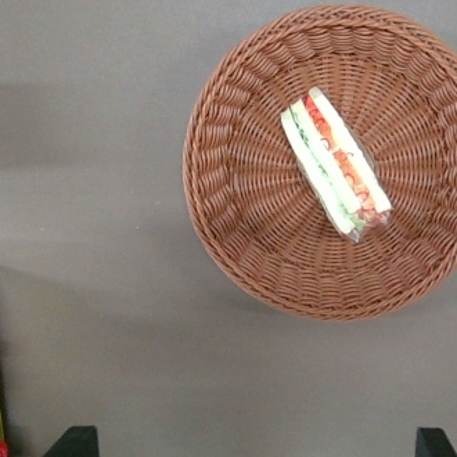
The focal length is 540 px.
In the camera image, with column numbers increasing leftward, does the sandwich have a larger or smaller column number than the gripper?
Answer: Smaller
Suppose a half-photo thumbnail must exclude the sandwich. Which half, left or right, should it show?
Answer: Left
